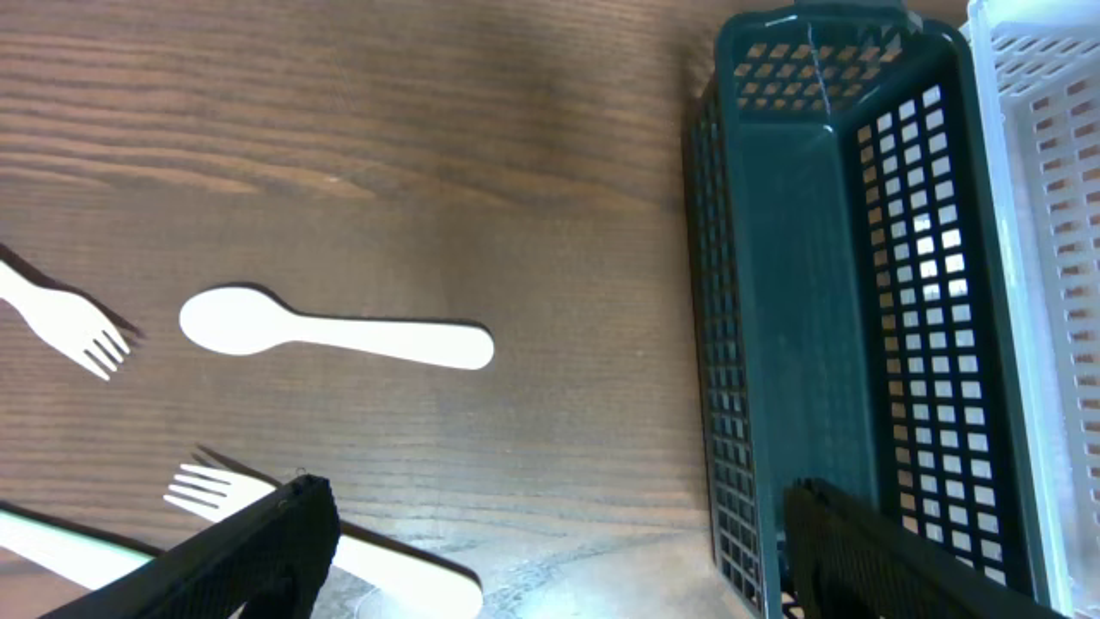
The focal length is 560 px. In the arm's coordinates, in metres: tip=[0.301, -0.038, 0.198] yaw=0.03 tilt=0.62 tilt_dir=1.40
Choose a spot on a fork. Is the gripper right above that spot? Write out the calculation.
Fork: pixel (66, 320)
Going straight down, the gripper lands at: (494, 427)
Error right in the image ≈ -0.215 m
Error up in the image ≈ 0.050 m
Image right, in the arm's axes = (cos(yaw), sin(yaw)) = (cos(0.03), sin(0.03)) = (1.000, 0.030)
Image up, in the arm's axes = (-sin(yaw), cos(yaw)) = (-0.030, 1.000)
Move = error right · image right + error up · image up = -0.215 · (1.000, 0.030) + 0.050 · (-0.030, 1.000) = (-0.216, 0.044) m
Target = tip + move = (0.301, -0.038) + (-0.216, 0.044) = (0.085, 0.006) m
Distance to move = √((-0.216)² + 0.044²) = 0.220 m
Lined up (within 0.02 m)? 0.220 ≥ 0.02, so no
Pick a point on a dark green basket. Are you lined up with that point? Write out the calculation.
Dark green basket: pixel (856, 367)
Going straight down, the gripper lands at: (494, 427)
Error right in the image ≈ 0.211 m
Error up in the image ≈ 0.037 m
Image right, in the arm's axes = (cos(yaw), sin(yaw)) = (cos(0.03), sin(0.03)) = (1.000, 0.030)
Image up, in the arm's axes = (-sin(yaw), cos(yaw)) = (-0.030, 1.000)
Move = error right · image right + error up · image up = 0.211 · (1.000, 0.030) + 0.037 · (-0.030, 1.000) = (0.210, 0.043) m
Target = tip + move = (0.301, -0.038) + (0.210, 0.043) = (0.511, 0.005) m
Distance to move = √(0.210² + 0.043²) = 0.214 m
Lined up (within 0.02 m)? 0.214 ≥ 0.02, so no
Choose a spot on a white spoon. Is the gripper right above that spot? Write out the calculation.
White spoon: pixel (234, 320)
Going straight down, the gripper lands at: (494, 427)
Error right in the image ≈ -0.135 m
Error up in the image ≈ 0.053 m
Image right, in the arm's axes = (cos(yaw), sin(yaw)) = (cos(0.03), sin(0.03)) = (1.000, 0.030)
Image up, in the arm's axes = (-sin(yaw), cos(yaw)) = (-0.030, 1.000)
Move = error right · image right + error up · image up = -0.135 · (1.000, 0.030) + 0.053 · (-0.030, 1.000) = (-0.137, 0.049) m
Target = tip + move = (0.301, -0.038) + (-0.137, 0.049) = (0.164, 0.011) m
Distance to move = √((-0.137)² + 0.049²) = 0.145 m
Lined up (within 0.02 m)? 0.145 ≥ 0.02, so no
